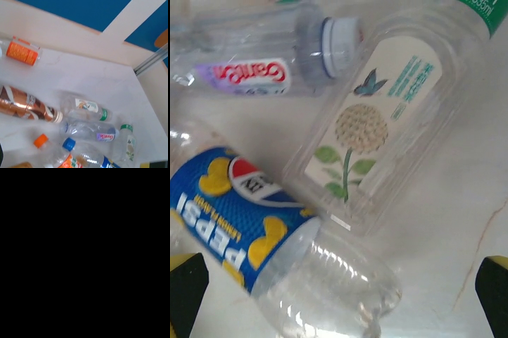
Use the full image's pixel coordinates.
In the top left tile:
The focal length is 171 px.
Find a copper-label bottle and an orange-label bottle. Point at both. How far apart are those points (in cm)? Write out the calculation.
Copper-label bottle: pixel (22, 105), depth ≈ 35.8 cm
Orange-label bottle: pixel (22, 53), depth ≈ 44.5 cm
Offset in the image plane ≈ 13.1 cm
Depth offset = 44.5 − 35.8 = 8.7 cm
Total distance = √(offset in the image plane² + depth offset²) = √(13.1² + 8.7²) = 15.7 cm
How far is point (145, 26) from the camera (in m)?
0.65
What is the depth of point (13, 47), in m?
0.43
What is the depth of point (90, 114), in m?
0.47
